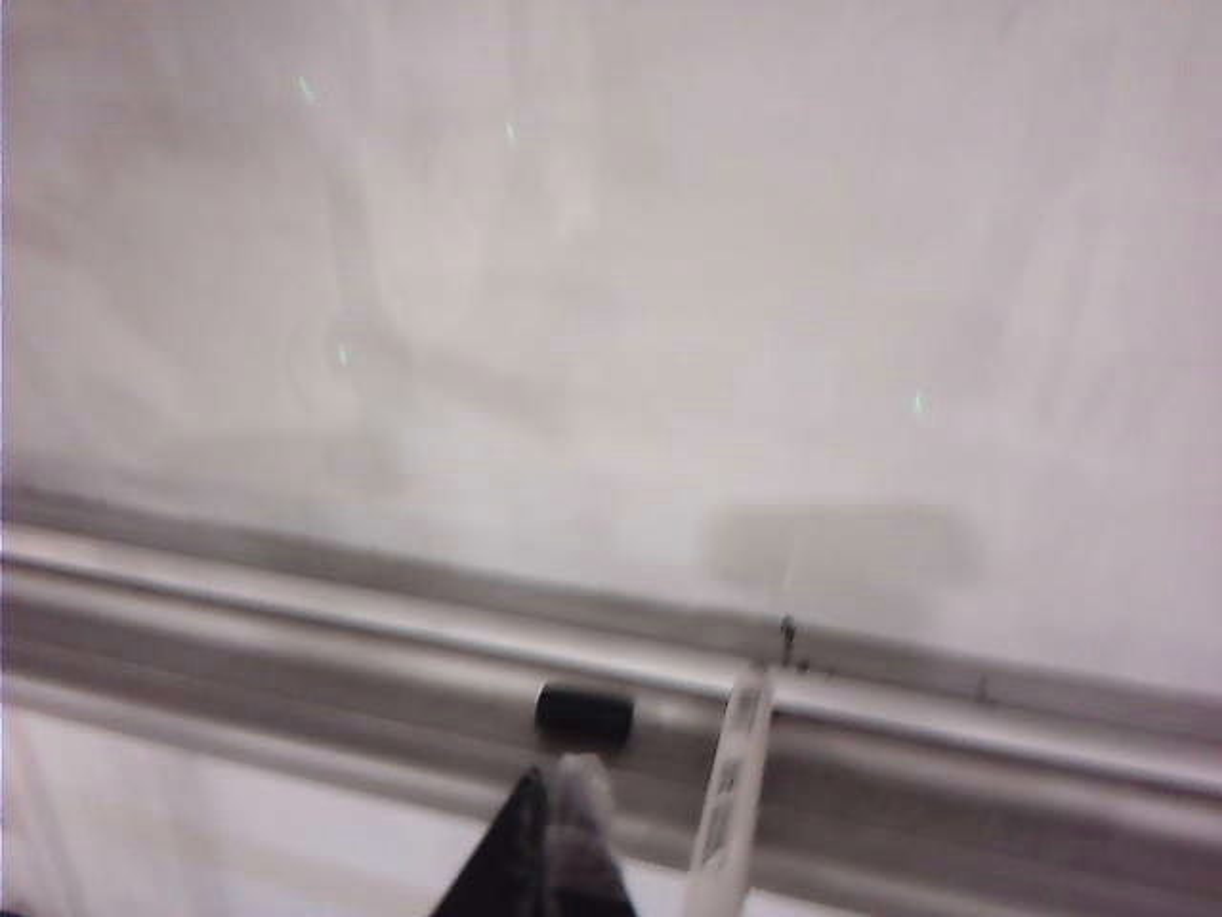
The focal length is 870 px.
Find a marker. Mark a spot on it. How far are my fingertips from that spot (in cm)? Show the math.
Where the fingertips would meet: pixel (540, 793), depth ≈ 9.6 cm
Marker: pixel (732, 782), depth ≈ 25.6 cm
Ahead = object depth - fingertip depth = 25.6 - 9.6 = 16.0 cm
Right of the fingertips ≈ 4.1 cm
Down from the fingertips ≈ 5.9 cm
Straight-line distance = sqrt(ahead^2 + right^2 + down^2) = sqrt(16.0^2 + 4.1^2 + 5.9^2) = 17.5 cm
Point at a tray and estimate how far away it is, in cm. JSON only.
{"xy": [287, 621], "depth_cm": 35.8}
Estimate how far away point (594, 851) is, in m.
0.083
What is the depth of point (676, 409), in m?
0.274
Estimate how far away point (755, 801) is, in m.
0.249
